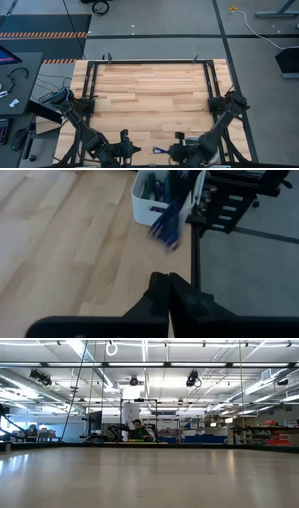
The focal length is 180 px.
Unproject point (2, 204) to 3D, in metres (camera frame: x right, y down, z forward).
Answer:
(-0.356, -0.121, 0.445)

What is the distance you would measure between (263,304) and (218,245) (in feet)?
1.907

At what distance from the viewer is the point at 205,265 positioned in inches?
58.19

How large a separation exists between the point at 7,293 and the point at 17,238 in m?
0.128

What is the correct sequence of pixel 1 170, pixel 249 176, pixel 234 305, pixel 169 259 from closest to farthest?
pixel 169 259, pixel 1 170, pixel 249 176, pixel 234 305

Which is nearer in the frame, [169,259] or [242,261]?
[169,259]

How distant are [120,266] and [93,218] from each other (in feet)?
0.503

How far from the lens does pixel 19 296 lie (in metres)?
0.326

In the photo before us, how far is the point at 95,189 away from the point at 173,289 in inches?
19.57

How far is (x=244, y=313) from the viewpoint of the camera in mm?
1270

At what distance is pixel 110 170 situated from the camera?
1.880ft

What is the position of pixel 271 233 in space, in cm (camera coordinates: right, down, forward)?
(121.7, -20.3, 177.6)

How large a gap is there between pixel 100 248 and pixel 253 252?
159.8 centimetres

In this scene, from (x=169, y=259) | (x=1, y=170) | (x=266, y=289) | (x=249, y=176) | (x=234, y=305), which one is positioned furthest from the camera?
(x=266, y=289)

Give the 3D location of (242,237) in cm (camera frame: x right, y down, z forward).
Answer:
(88.0, -15.5, 170.2)

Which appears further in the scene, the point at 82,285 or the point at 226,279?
the point at 226,279

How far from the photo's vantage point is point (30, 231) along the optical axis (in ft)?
1.339

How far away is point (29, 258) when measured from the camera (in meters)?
0.369

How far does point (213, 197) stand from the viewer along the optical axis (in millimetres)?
609

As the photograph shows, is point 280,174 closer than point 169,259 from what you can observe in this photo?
No

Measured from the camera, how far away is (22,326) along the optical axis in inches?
11.77

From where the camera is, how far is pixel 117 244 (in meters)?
0.411

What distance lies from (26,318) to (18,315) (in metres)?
0.014
